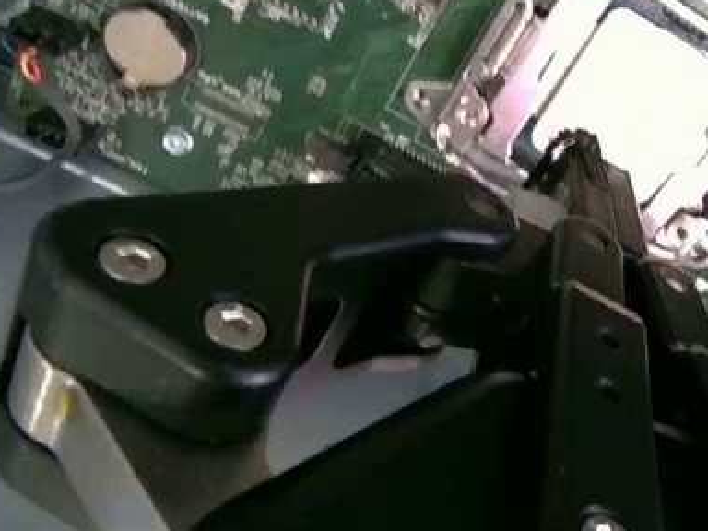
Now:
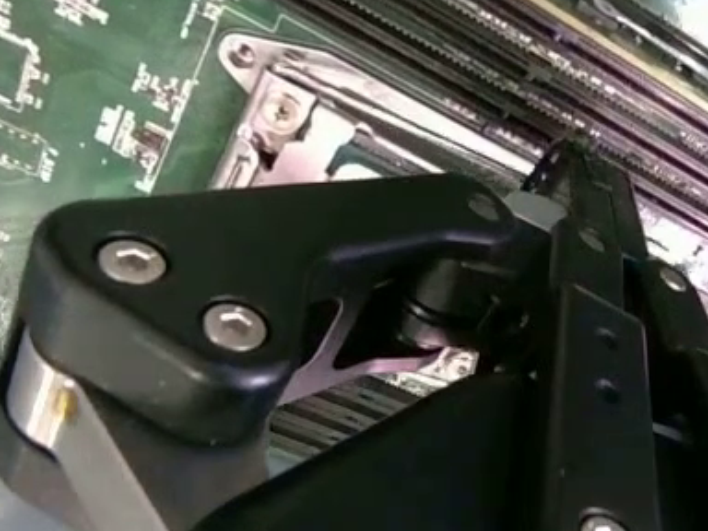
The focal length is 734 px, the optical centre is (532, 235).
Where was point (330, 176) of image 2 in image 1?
[598, 24]
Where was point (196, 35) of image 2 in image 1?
out of view
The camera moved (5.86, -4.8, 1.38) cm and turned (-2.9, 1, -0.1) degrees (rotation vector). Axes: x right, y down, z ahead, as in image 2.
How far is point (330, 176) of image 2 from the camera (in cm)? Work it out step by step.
In image 1: (598, 24)
Lens distortion: small
Without the rotation = (598, 24) rotated by (2.9, -1, 0.1) degrees = (586, -16)
Disparity in x = 586 - 330 = 256 px
Pixels from centre = 586 - 532 = 54 px
Depth = (focal length * move right - pixels from centre * move ahead) / disparity = (734 * 5.86 - 54 * 1.38) / 256 = (4301.24 - 74.52) / 256 = 4226.72 / 256 = 16.5 cm
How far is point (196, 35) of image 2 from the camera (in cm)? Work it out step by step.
In image 1: out of view, so can't triangulate
Depth: about 15.2 cm
